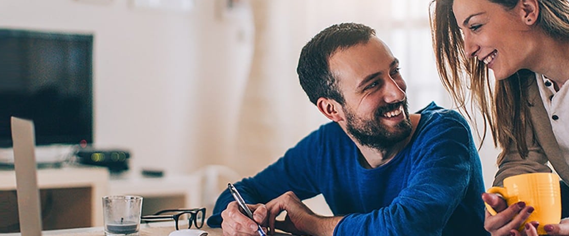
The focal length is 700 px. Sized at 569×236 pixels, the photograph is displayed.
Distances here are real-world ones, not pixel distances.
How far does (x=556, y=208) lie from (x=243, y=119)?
2821mm

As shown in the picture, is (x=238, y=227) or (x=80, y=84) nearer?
(x=238, y=227)

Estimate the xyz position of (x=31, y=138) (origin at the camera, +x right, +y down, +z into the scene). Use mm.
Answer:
(-387, 32, 1087)

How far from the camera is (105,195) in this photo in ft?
10.4

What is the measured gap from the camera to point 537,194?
1.18m

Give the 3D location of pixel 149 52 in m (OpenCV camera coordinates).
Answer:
(-0.74, -0.36, 3.87)

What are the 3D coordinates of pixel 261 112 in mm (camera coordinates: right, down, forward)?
(-127, -29, 3845)

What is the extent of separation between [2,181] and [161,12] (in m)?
1.34

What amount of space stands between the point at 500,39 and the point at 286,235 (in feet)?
2.00

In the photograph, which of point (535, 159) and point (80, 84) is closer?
point (535, 159)

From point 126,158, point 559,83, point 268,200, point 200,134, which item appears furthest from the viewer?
point 200,134

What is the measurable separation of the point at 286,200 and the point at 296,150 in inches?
11.4

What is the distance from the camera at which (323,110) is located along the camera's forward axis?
5.61ft

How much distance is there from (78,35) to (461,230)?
8.11 ft

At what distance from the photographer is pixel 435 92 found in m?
3.06

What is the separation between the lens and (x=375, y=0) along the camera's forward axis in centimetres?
330

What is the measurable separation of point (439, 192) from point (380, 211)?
4.9 inches

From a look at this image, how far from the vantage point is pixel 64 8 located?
3.59 meters

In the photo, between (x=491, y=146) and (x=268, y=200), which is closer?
(x=268, y=200)

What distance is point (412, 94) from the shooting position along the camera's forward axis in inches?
124

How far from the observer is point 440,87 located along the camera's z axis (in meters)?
3.00

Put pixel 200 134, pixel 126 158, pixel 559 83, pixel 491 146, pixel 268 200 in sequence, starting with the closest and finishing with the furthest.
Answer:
pixel 559 83, pixel 268 200, pixel 491 146, pixel 126 158, pixel 200 134

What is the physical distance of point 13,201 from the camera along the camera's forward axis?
306cm
